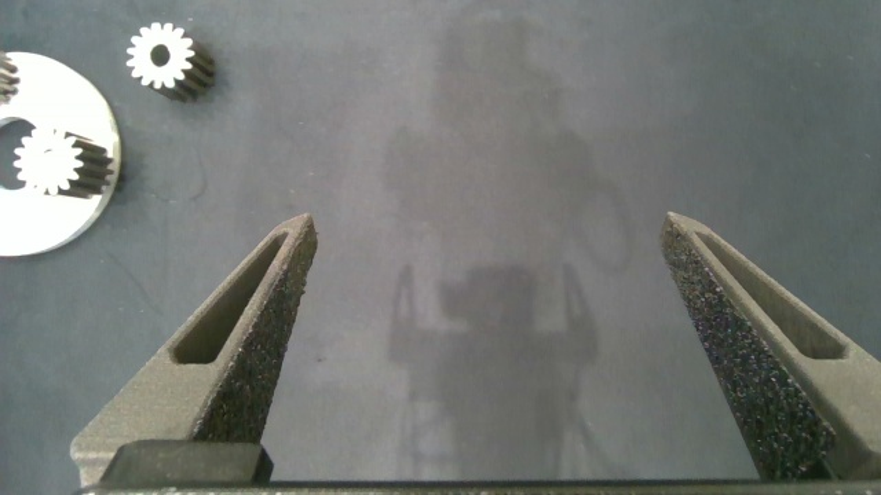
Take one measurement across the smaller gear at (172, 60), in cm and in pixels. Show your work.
True span: about 4.1 cm
Edge pixels: (150, 87), (191, 39)
Span in the image = sqrt((191 - 150)^2 + (87 - 39)^2) = 63 px
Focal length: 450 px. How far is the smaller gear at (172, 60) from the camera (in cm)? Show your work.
Distance = focal length * true span / span in the image = 450 * 4.1 / 63 = 29.3 cm
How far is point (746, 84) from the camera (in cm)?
28.4
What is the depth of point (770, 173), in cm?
28.1
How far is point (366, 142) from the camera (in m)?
0.296
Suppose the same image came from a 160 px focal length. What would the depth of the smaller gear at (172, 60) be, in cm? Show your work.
Distance = focal length * true span / span in the image = 160 * 4.1 / 63 = 10.4 cm
